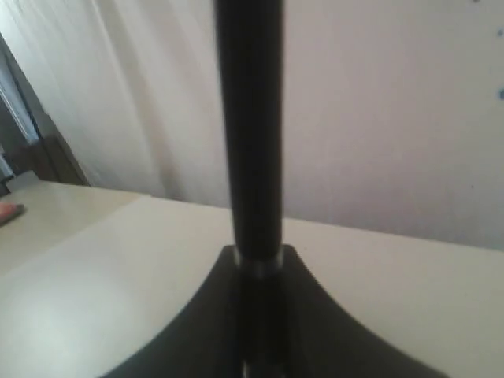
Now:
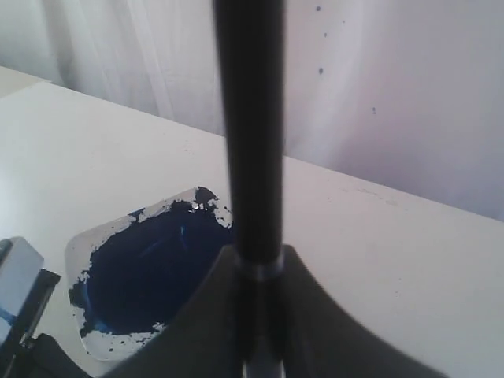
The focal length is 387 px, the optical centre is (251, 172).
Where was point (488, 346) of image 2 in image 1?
out of view
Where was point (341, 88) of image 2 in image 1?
out of view
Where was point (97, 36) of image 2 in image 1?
[190, 137]
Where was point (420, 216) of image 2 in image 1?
out of view
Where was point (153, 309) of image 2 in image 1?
out of view
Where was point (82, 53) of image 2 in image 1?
[179, 160]
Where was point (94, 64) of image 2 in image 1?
[191, 169]
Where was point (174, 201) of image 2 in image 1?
hidden
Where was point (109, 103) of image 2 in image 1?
[204, 207]
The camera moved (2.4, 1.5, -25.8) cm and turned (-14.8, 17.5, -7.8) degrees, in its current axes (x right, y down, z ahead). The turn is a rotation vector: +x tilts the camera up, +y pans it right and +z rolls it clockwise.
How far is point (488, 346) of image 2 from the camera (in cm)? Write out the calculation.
Same point in image 1: out of view, so can't triangulate
Depth by eye ~ 42.7 cm
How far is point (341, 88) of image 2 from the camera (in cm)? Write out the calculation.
Same point in image 1: out of view, so can't triangulate
Depth by eye ~ 68.8 cm
